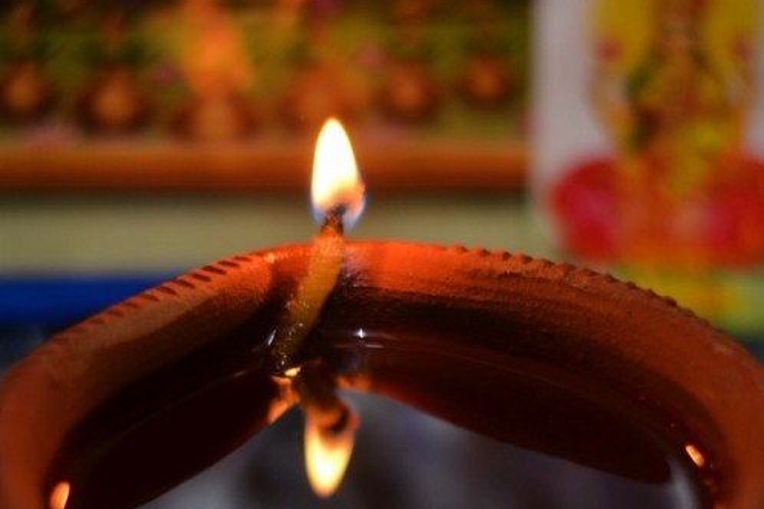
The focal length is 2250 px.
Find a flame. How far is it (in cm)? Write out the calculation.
Location: (336, 177)
Endpoints: (329, 118), (344, 227)
Apparent span = √((344 − 329)² + (227 − 118)²) = 110 px
Actual span ≈ 1.0 cm
Distance = focal length × actual span / apparent span = 2250 × 1.0 / 110 = 20.5 cm
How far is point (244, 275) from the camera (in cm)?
20.3
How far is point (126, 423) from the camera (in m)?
0.19
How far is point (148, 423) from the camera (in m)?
0.19
